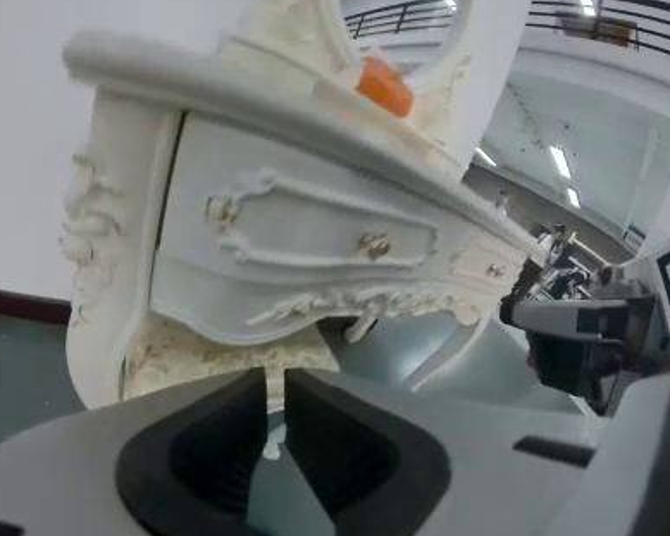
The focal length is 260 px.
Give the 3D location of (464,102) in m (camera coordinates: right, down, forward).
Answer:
(0.468, -0.550, 0.786)

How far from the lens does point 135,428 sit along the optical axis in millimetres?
55

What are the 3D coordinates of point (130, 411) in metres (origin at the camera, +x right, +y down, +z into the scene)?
(-0.062, 0.048, 0.061)

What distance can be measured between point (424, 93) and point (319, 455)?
2.849 ft

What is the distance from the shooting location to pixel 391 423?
0.239ft

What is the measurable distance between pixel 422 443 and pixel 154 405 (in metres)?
0.081

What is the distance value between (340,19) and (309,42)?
0.091 metres

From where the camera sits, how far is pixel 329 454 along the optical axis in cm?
8.7

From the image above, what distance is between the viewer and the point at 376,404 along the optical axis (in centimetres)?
8.2

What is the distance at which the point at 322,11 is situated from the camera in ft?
1.363

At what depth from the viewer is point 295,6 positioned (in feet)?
1.272

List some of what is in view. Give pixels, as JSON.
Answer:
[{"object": "stool", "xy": [210, 362]}, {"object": "table", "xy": [295, 231]}]

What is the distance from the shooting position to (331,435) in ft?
0.279

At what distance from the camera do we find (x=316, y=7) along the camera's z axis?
1.332 ft

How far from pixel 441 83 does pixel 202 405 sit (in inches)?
36.72
